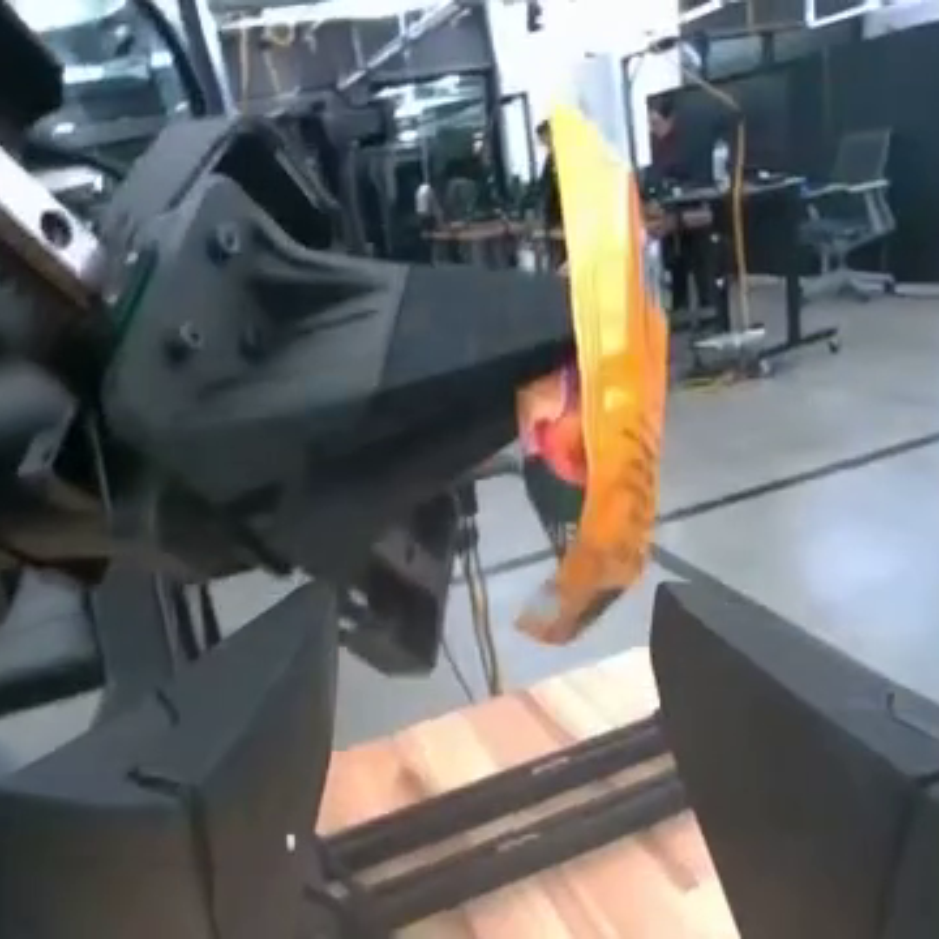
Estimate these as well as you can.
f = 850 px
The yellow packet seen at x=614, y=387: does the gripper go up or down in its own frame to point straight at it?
Up

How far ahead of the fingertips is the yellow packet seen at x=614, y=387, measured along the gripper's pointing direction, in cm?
2.6 centimetres

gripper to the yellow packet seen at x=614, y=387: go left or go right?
Right

